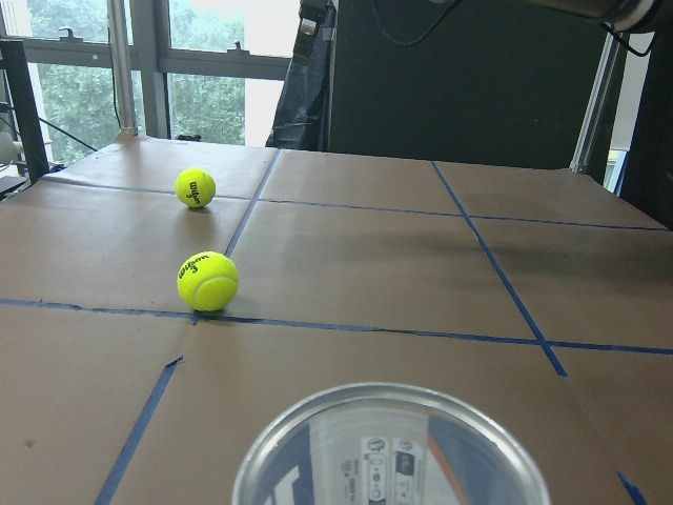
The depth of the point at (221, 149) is 1225 mm.
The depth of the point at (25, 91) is 994 mm.
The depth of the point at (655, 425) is 453 mm.
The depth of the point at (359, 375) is 485 mm.
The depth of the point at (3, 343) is 486 mm.
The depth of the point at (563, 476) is 392 mm.
